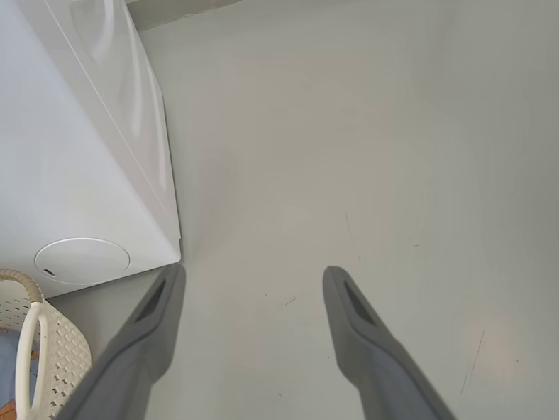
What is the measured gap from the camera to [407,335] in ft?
1.28

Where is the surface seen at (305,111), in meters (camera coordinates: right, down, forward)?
(0.043, -0.167, 0.617)

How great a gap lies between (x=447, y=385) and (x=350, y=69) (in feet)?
1.76

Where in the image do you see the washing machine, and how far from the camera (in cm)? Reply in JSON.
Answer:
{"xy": [3, 141], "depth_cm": 24.3}

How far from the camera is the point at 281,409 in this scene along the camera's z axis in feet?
1.16

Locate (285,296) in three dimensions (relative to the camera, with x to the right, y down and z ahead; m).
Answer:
(0.006, 0.104, 0.425)

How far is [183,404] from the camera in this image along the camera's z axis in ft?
1.19

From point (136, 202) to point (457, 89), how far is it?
54.5 cm

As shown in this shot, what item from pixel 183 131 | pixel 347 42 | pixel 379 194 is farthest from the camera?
pixel 347 42

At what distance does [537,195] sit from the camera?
0.48 m

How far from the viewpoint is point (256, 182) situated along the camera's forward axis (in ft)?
1.75

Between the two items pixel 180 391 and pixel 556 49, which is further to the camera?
pixel 556 49

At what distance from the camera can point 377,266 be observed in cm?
43.9

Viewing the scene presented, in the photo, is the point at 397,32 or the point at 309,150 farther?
the point at 397,32

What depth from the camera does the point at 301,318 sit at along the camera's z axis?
1.337 ft

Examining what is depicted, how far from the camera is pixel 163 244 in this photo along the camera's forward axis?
0.40m

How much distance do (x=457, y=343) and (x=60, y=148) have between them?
1.371ft

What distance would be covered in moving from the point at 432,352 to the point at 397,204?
0.19 m
